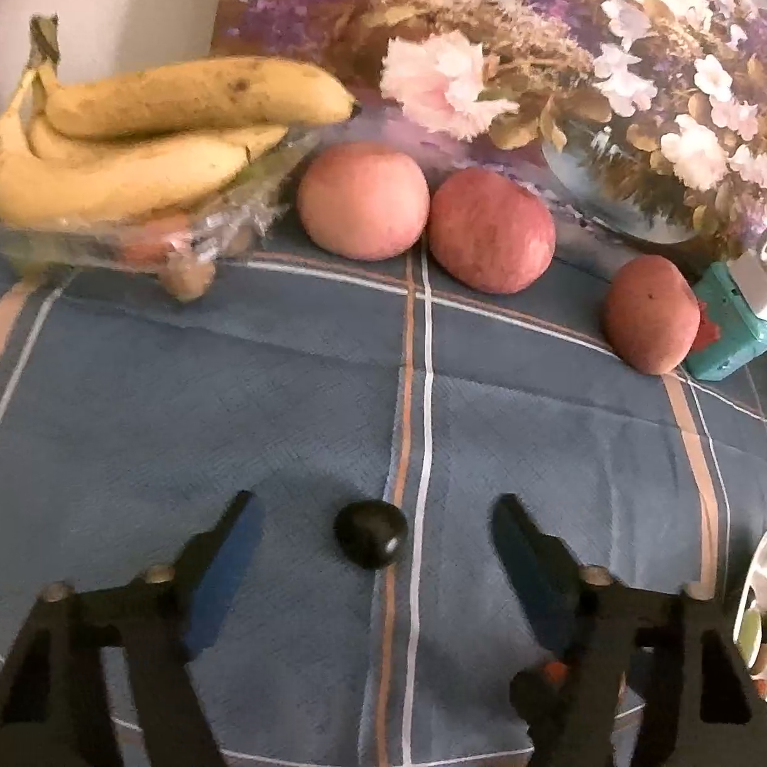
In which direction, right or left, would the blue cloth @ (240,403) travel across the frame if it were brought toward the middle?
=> right
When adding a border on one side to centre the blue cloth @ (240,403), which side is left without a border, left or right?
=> right
